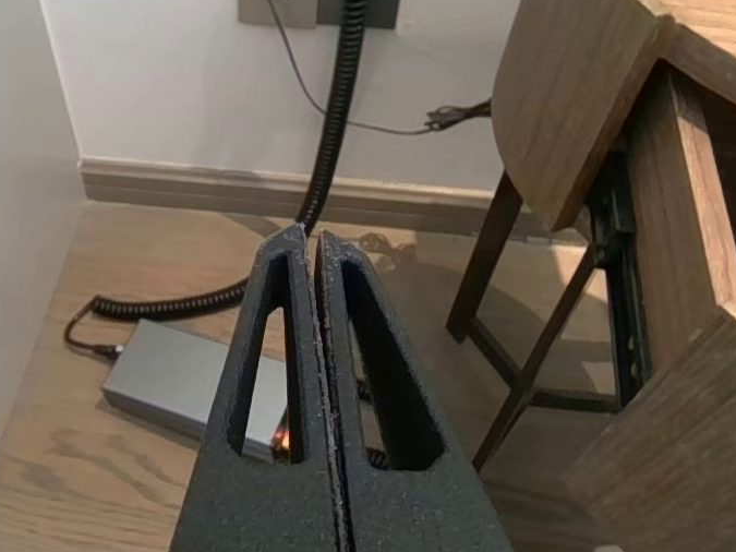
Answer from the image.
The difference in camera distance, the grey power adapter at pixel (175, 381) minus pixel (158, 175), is -0.180 m.
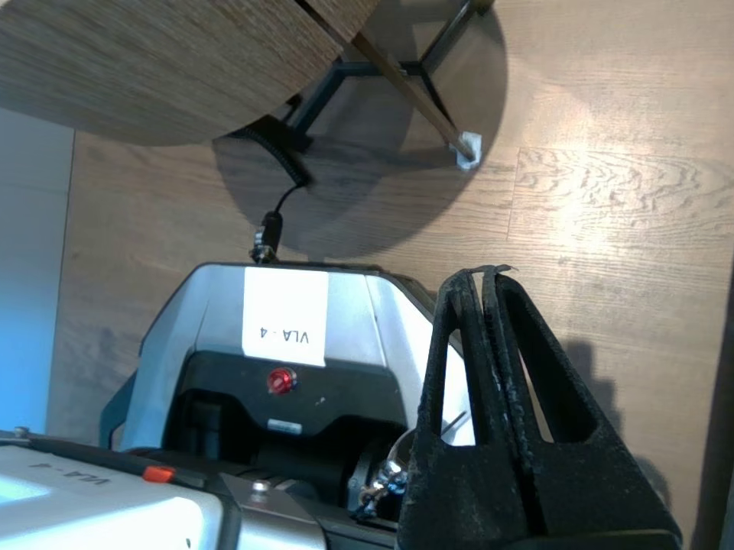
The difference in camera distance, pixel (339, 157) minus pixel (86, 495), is 0.580 m.
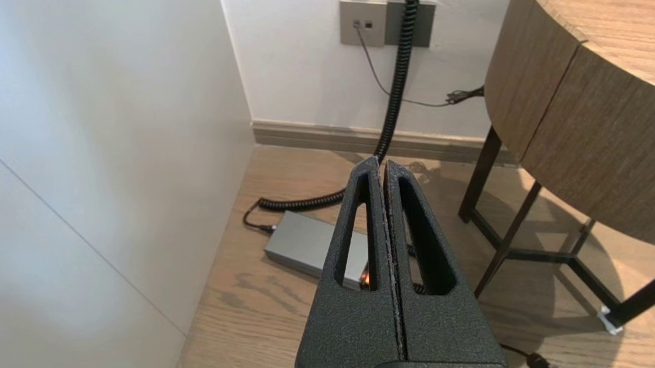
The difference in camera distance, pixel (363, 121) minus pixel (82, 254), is 0.478 m.
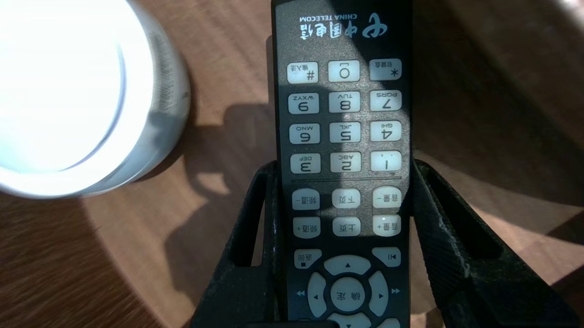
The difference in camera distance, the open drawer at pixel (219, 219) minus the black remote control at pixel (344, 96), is 0.068 m.
